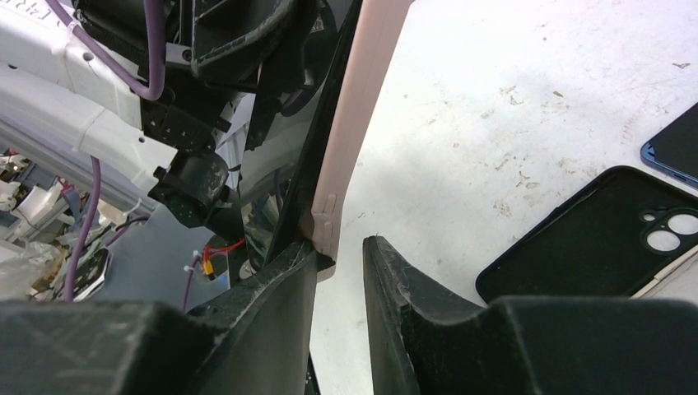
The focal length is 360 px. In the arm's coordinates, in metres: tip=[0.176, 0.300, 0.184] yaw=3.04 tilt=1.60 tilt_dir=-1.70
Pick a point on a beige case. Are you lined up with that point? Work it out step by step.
Beige case: at (362, 90)
Going straight down, the gripper lands at: (339, 240)
Error right in the picture ≈ 0.045 m
Error up in the picture ≈ -0.005 m (measured in the arm's xy plane; from this camera angle, the point appears above the landing spot)
Picture right, in the arm's axes = (cos(yaw), sin(yaw)) = (cos(3.04), sin(3.04)) = (-0.995, 0.101)
Picture up, in the arm's axes = (-sin(yaw), cos(yaw)) = (-0.101, -0.995)
Move = error right × picture right + error up × picture up = 0.045 × (-0.995, 0.101) + (-0.005) × (-0.101, -0.995) = (-0.044, 0.010) m
New position = tip + move = (0.176, 0.300) + (-0.044, 0.010) = (0.132, 0.310) m
Distance to move = √((-0.044)² + 0.010²) = 0.045 m
Lined up (within 0.02 m)? 0.045 ≥ 0.02, so no
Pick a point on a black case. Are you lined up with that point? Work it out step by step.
Black case: at (585, 255)
Going straight down, the gripper lands at: (339, 240)
Error right in the picture ≈ 0.098 m
Error up in the picture ≈ 0.053 m (measured in the arm's xy plane; from this camera angle, the point appears below the landing spot)
Picture right, in the arm's axes = (cos(yaw), sin(yaw)) = (cos(3.04), sin(3.04)) = (-0.995, 0.101)
Picture up, in the arm's axes = (-sin(yaw), cos(yaw)) = (-0.101, -0.995)
Move = error right × picture right + error up × picture up = 0.098 × (-0.995, 0.101) + 0.053 × (-0.101, -0.995) = (-0.103, -0.043) m
New position = tip + move = (0.176, 0.300) + (-0.103, -0.043) = (0.073, 0.257) m
Distance to move = √((-0.103)² + (-0.043)²) = 0.112 m
Lined up (within 0.02 m)? 0.112 ≥ 0.02, so no
